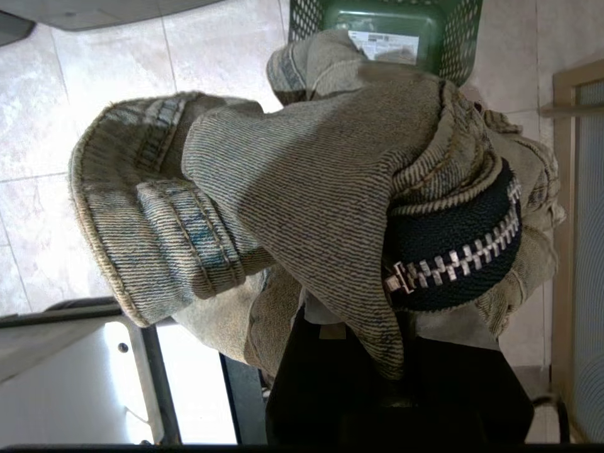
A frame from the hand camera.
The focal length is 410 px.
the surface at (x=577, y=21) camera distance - 3 feet.
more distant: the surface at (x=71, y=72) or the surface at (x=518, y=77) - The surface at (x=71, y=72).
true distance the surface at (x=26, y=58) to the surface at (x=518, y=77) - 5 feet.
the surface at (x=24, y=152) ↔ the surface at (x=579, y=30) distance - 5 feet.
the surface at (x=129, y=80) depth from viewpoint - 4 feet.
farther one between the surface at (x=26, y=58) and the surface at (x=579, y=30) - The surface at (x=26, y=58).
